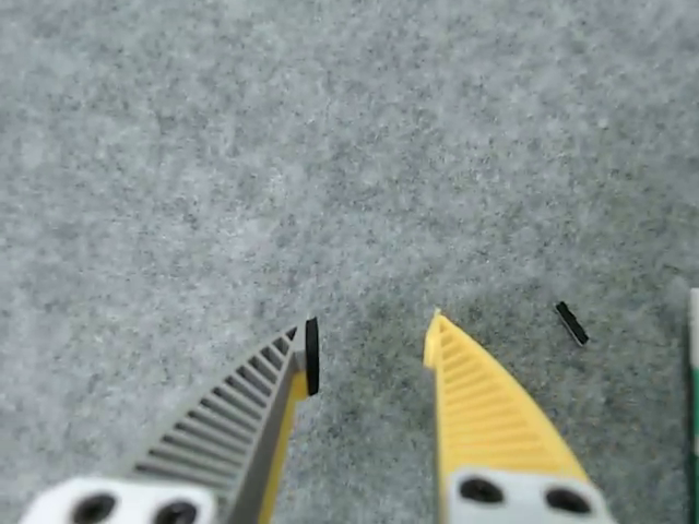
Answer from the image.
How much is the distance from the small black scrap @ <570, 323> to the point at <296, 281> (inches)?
3.1 in
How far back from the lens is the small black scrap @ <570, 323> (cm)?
14.2 cm
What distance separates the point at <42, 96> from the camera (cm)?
14.9 cm
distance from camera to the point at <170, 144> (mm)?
148 mm
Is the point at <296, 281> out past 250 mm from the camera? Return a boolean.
false
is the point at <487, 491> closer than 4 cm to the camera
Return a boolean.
false
